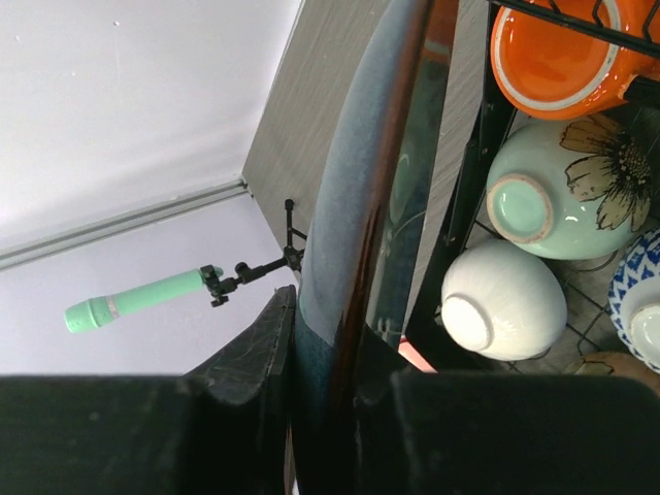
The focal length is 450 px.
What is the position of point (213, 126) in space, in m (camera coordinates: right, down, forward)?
(-0.204, -0.212, 0.778)

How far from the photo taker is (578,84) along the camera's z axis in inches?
9.24

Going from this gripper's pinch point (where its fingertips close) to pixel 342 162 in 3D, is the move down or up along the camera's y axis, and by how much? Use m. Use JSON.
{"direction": "up", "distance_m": 0.035}

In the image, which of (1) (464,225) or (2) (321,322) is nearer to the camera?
(2) (321,322)

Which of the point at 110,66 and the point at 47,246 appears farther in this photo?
the point at 47,246

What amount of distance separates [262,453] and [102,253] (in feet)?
3.06

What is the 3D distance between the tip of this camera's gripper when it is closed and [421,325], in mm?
412

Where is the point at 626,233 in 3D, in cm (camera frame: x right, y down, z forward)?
(20.7, -1.0, 31.2)

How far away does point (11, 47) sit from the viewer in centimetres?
46.9

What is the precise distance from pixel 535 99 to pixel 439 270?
0.24m

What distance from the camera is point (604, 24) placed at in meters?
0.21

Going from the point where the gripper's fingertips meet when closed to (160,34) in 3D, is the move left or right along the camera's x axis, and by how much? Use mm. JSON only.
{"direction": "left", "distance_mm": 205}

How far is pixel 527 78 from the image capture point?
257 mm

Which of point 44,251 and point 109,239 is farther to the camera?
point 109,239

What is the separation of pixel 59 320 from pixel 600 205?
0.87 metres

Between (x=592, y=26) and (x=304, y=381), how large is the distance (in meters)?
0.21

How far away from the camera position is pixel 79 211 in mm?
817

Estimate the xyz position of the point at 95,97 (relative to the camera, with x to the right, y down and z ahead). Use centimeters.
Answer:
(-31.3, -20.0, 58.6)

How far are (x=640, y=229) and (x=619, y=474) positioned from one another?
0.36 metres

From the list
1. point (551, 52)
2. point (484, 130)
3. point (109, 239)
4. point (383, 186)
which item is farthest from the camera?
point (109, 239)

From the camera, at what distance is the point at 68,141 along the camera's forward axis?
2.086ft

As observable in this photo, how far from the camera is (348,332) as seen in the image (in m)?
0.09

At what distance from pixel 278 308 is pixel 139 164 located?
0.74 m

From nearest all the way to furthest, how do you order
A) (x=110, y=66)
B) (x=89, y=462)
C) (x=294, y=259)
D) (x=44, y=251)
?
(x=89, y=462) < (x=110, y=66) < (x=294, y=259) < (x=44, y=251)

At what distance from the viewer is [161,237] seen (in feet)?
3.07

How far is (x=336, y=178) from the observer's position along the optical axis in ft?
0.30

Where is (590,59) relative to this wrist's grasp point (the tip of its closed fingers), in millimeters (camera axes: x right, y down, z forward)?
(137, -113, 76)
